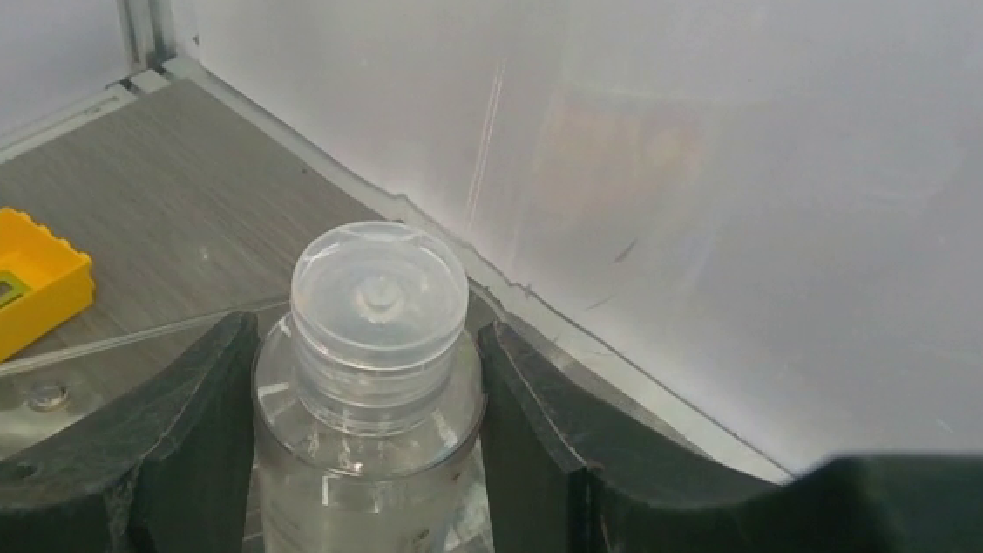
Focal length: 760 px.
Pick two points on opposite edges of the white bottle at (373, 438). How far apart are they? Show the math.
Real size ≈ 3.8 cm
Edges: (256, 443), (474, 435)
Apparent size = √((474 - 256)² + (443 - 435)²) = 218 px
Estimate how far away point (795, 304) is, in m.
0.330
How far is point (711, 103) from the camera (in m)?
0.313
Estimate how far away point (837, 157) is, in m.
0.289
